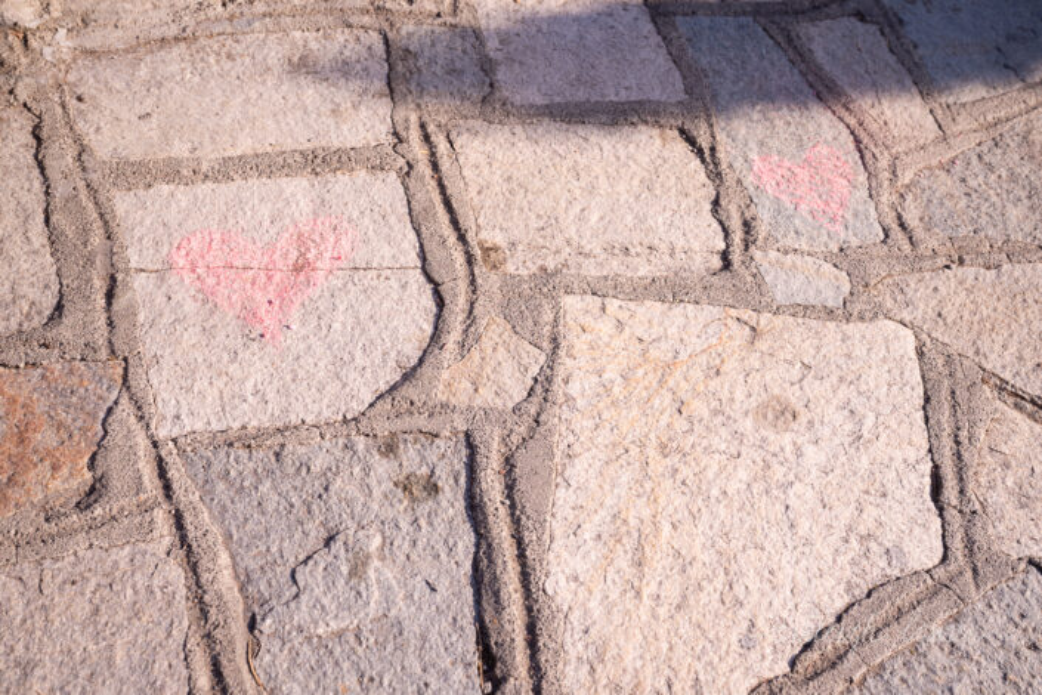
Based on the photo, the length of the rectangular paving stone at pixel (234, 96) is estimated at 0.31 meters.
The camera is separated from the rectangular paving stone at pixel (234, 96) by 1.39 meters.
